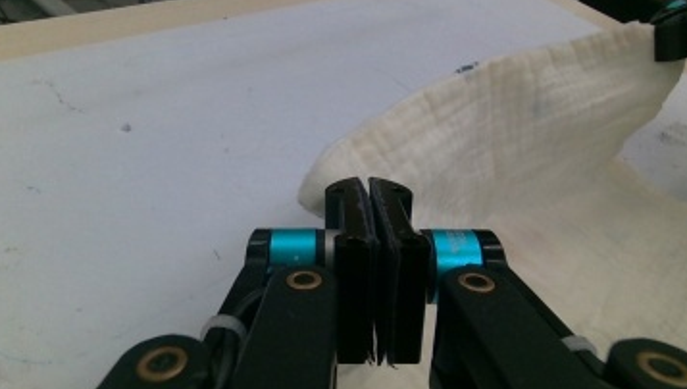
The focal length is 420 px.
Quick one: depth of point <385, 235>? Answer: 8.6 cm
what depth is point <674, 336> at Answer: 22.0 cm
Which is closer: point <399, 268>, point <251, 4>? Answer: point <399, 268>
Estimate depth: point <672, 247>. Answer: 26.6 cm
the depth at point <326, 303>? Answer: 6.6 cm
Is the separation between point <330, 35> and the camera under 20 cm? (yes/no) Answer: no
